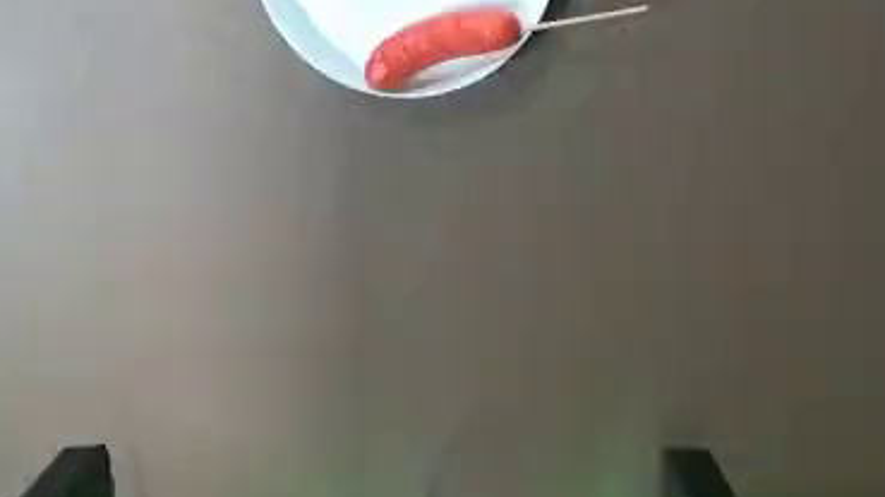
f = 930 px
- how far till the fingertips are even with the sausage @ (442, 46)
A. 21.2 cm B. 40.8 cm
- B.
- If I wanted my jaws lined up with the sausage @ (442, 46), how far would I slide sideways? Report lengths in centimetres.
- right 0.6 cm
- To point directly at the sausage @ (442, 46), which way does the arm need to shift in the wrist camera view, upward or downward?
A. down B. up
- B.
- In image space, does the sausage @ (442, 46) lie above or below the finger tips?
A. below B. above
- B.
